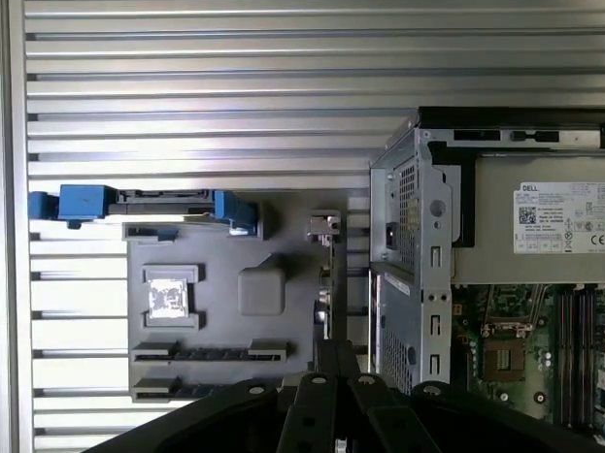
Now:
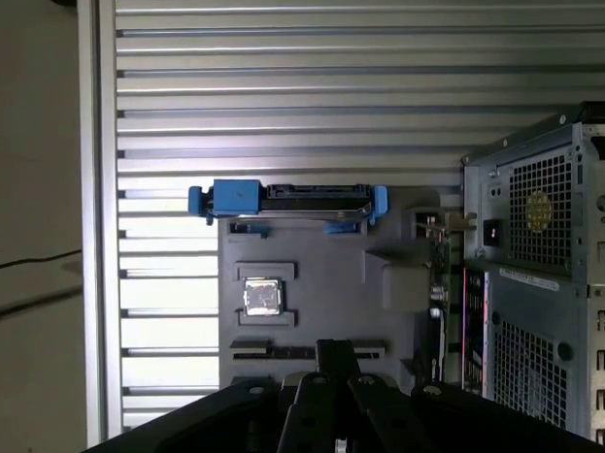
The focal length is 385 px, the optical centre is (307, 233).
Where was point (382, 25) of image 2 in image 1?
[289, 29]
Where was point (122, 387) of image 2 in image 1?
[34, 389]
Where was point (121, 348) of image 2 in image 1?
[33, 350]
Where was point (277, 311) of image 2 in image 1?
[182, 313]
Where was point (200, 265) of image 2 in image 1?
[112, 267]
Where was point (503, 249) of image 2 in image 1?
[397, 252]
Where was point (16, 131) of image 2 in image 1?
out of view
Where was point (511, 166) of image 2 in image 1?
[400, 169]
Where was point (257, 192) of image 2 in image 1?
[103, 197]
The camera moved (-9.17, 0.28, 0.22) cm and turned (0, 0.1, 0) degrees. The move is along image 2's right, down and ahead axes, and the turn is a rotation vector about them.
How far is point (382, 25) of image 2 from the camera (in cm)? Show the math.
Same point in image 1: (289, 29)
Lens distortion: small
Corrected for the turn = (289, 29) rotated by (0, -0.1, 0) degrees = (288, 29)
Disparity in x = 288 - 382 = -94 px
Pixels from centre = 288 - 307 = -19 px
Depth = (focal length · move right - pixels from centre · move ahead) / disparity = (385 · (-9.17) - (-19) · 0.22) / (-94) = (-3530.45 - (-4.18)) / (-94) = -3526.27 / (-94) = 37.5 cm
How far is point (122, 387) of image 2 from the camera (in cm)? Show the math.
Same point in image 1: (34, 389)
Lens distortion: small
Corrected for the turn = (34, 389) rotated by (0, -0.1, 0) degrees = (33, 389)
Disparity in x = 33 - 122 = -89 px
Pixels from centre = 33 - 307 = -274 px
Depth = (focal length · move right - pixels from centre · move ahead) / disparity = (385 · (-9.17) - (-274) · 0.22) / (-89) = (-3530.45 - (-60.28)) / (-89) = -3470.17 / (-89) = 39.0 cm
